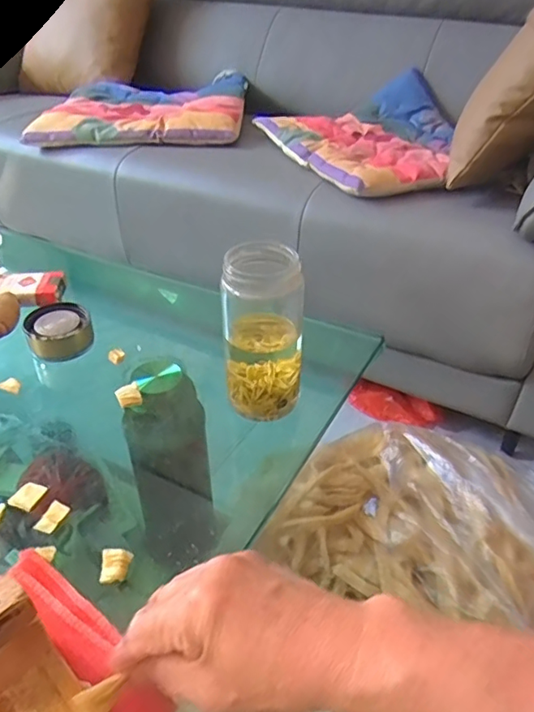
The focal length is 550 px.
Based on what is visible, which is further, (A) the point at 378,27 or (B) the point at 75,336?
(A) the point at 378,27

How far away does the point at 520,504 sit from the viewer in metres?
0.840

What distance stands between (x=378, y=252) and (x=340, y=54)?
1.832 feet

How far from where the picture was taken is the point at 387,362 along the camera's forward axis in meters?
1.014

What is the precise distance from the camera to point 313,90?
4.125 feet

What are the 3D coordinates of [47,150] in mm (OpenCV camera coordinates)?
(-454, -425, 1138)

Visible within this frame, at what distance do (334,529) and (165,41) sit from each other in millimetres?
1234

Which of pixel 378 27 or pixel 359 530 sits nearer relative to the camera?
pixel 359 530

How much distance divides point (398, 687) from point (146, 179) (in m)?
0.918

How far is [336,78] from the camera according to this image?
1200 mm

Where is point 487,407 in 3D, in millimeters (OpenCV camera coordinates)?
(392, 92, 978)

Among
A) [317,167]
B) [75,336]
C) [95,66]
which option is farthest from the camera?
[95,66]

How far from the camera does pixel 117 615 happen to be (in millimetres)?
647

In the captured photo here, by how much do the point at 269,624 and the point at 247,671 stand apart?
23mm

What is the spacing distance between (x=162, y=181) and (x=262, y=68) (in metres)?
0.537

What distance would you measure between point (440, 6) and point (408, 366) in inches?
30.77

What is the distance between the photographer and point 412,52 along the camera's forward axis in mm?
1109

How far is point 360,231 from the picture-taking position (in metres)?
0.863

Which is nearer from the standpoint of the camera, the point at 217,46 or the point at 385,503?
the point at 385,503

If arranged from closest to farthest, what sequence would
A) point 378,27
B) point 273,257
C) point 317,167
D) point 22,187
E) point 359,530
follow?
point 273,257 → point 359,530 → point 317,167 → point 378,27 → point 22,187

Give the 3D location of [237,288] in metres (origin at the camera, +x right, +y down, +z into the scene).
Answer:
(-0.023, -0.053, 0.432)

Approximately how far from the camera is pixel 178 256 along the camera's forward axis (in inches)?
41.50

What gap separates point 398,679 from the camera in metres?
0.255
